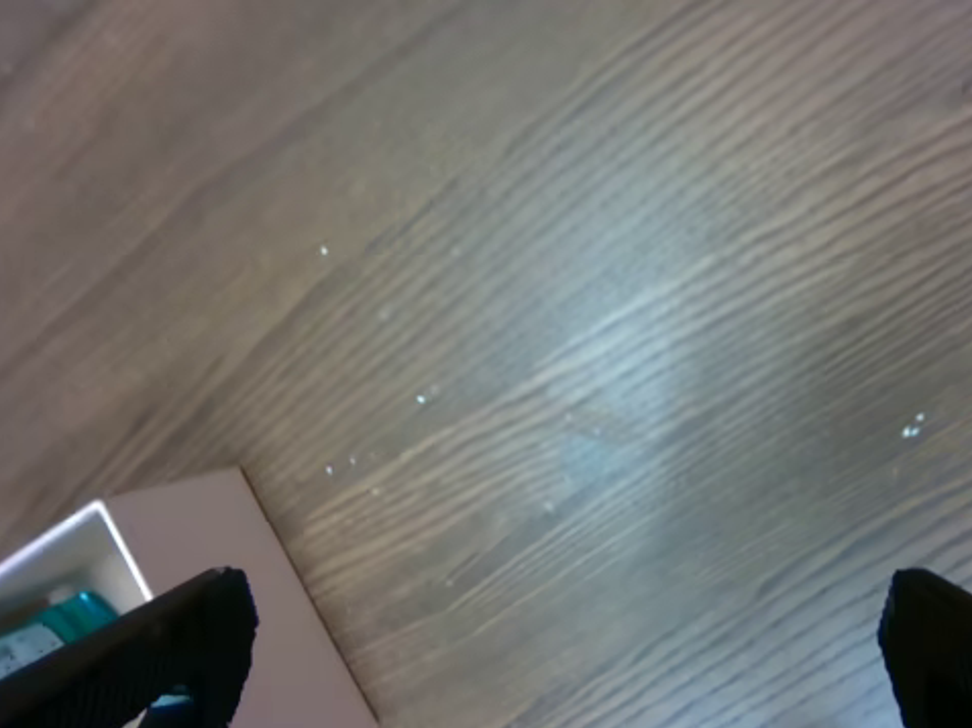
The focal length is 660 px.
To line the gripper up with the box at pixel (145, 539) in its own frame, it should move 209 mm to the left and 146 mm down.
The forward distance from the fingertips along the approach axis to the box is 191 mm.
